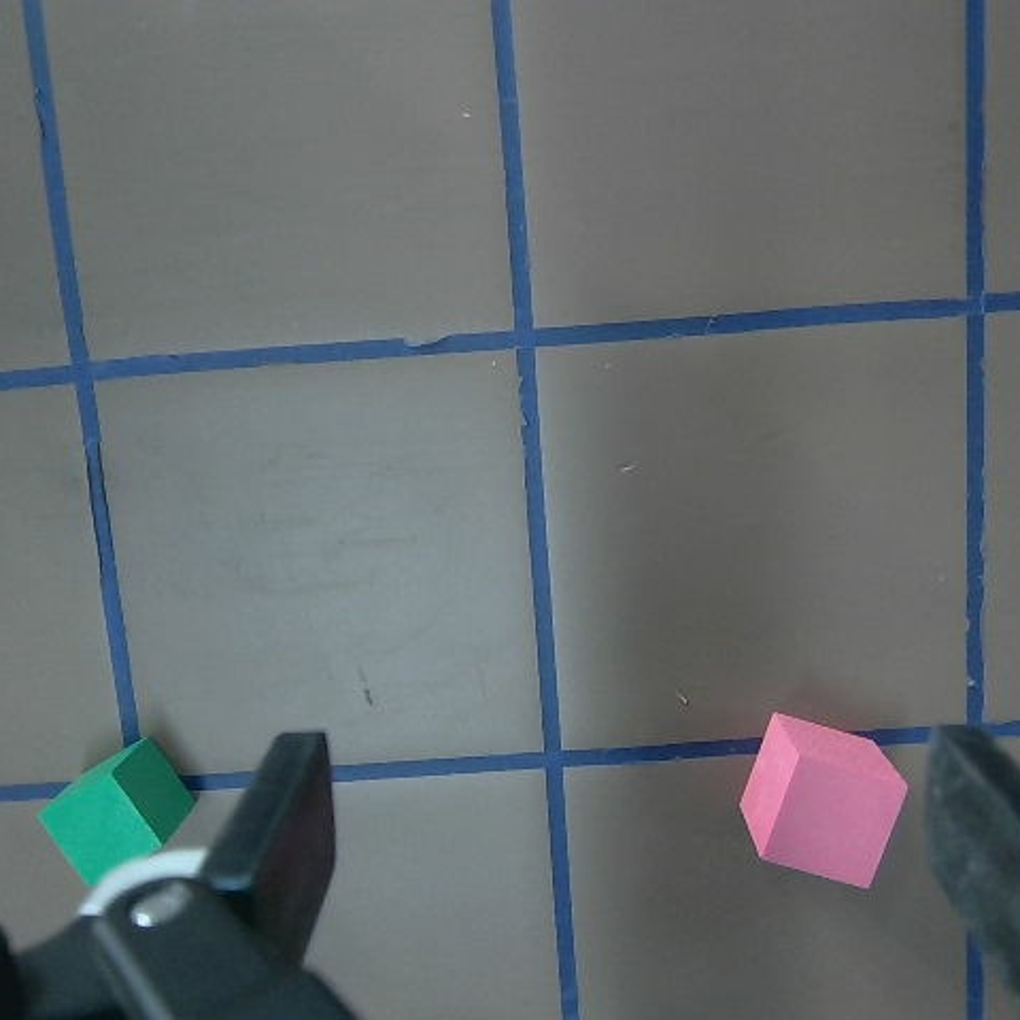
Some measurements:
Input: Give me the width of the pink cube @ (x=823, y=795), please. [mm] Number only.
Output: 79
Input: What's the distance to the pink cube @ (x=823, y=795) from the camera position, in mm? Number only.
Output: 497
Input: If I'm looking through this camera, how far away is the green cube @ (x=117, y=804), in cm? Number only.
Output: 51.8
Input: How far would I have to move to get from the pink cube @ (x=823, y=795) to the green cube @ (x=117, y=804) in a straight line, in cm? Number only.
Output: 36.3
